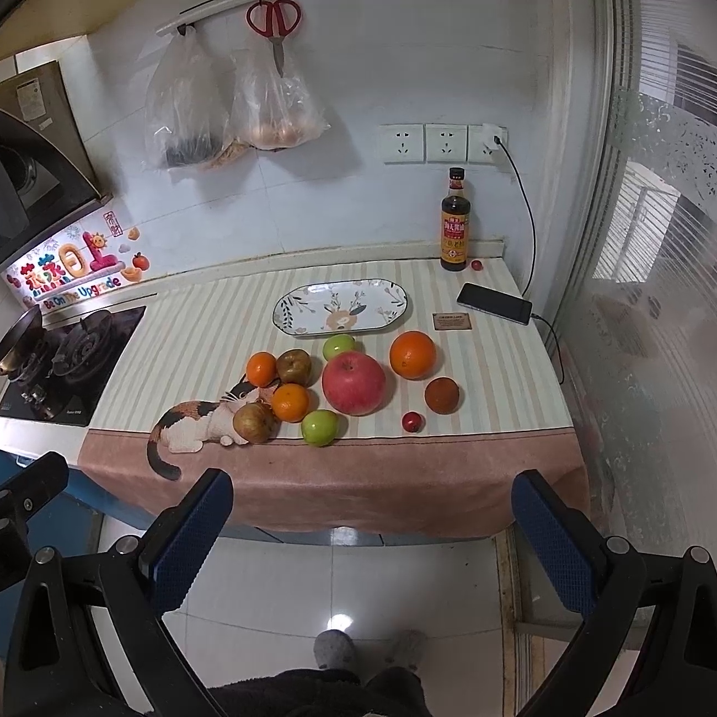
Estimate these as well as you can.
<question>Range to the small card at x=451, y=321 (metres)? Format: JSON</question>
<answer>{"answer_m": 0.659}</answer>
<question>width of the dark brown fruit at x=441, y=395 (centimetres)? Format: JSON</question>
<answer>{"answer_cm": 5.7}</answer>
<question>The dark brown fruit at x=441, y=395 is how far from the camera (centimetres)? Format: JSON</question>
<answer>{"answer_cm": 51.5}</answer>
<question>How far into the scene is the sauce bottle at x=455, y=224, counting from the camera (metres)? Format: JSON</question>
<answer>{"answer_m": 0.662}</answer>
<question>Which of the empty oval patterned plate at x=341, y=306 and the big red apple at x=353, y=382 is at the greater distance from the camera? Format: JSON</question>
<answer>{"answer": "empty oval patterned plate"}</answer>
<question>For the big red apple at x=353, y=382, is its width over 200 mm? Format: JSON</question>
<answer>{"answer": false}</answer>
